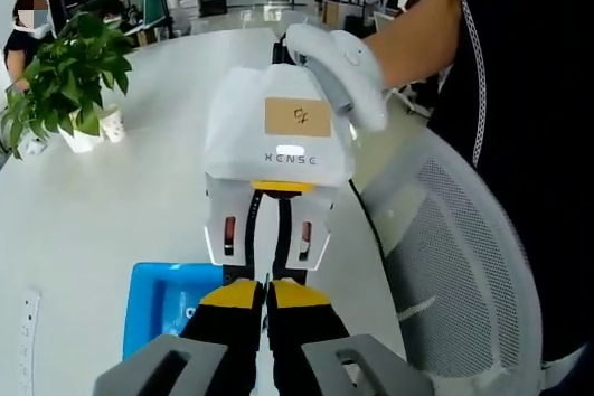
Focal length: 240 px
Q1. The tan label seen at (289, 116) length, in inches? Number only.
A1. 1.0

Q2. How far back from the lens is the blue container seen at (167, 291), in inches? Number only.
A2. 10.7

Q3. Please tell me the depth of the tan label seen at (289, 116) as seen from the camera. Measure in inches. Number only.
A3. 3.4

